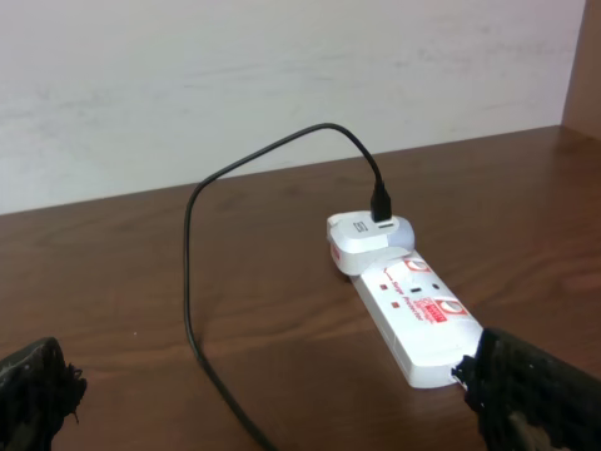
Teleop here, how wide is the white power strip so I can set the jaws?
63 millimeters
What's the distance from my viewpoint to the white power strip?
288 millimeters
